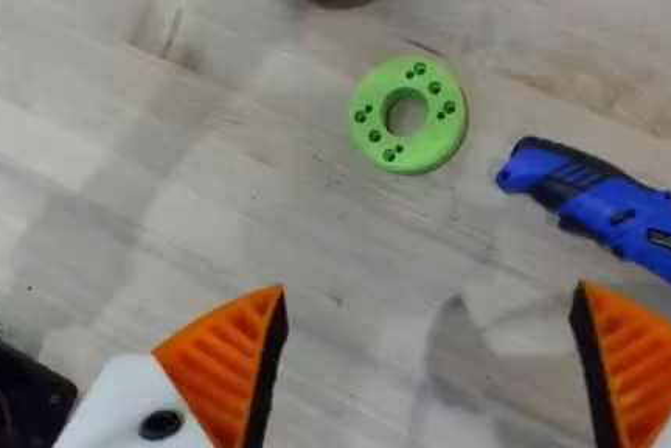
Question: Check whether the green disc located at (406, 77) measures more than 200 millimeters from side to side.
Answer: no

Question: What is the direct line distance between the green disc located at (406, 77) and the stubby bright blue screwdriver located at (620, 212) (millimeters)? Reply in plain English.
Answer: Straight-line distance, the green disc located at (406, 77) to the stubby bright blue screwdriver located at (620, 212): 187 millimeters.

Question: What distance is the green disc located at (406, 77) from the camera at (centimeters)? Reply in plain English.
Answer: From the viewpoint of this photo, the green disc located at (406, 77) is 42.9 centimeters away.

